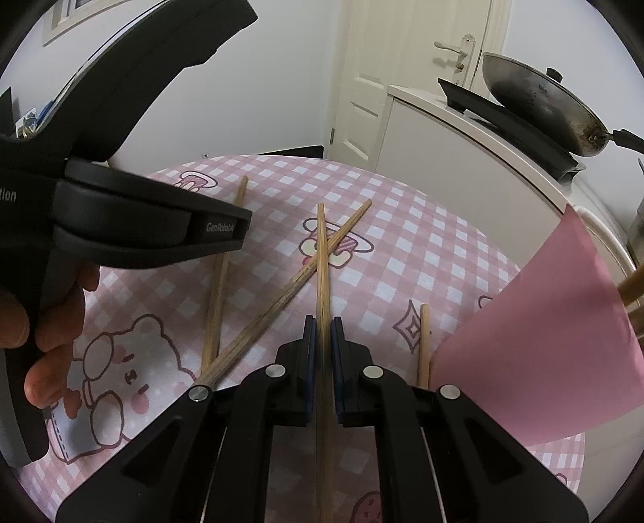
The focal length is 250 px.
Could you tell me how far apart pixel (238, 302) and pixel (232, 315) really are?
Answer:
9 mm
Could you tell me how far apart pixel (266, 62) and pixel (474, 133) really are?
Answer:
1267 mm
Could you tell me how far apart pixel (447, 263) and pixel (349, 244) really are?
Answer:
78 mm
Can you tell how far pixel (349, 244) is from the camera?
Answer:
175 mm
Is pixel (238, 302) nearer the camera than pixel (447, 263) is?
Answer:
yes
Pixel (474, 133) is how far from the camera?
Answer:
268 mm
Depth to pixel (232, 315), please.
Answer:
131 mm
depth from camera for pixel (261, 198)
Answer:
200 mm
